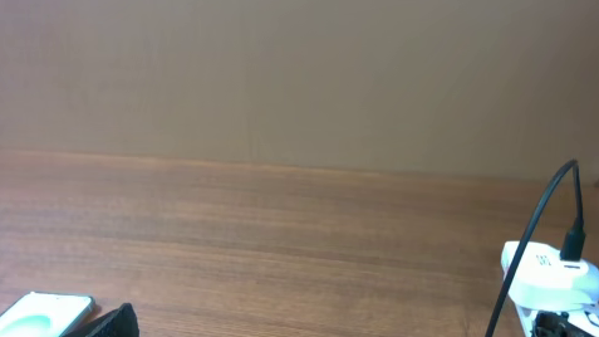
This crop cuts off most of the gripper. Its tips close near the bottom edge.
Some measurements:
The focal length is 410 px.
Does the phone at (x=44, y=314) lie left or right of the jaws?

Left

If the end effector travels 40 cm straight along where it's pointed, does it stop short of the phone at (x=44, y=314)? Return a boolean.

False

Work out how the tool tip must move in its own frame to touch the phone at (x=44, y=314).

24.8 cm to the left, 17.4 cm down, 19.0 cm forward

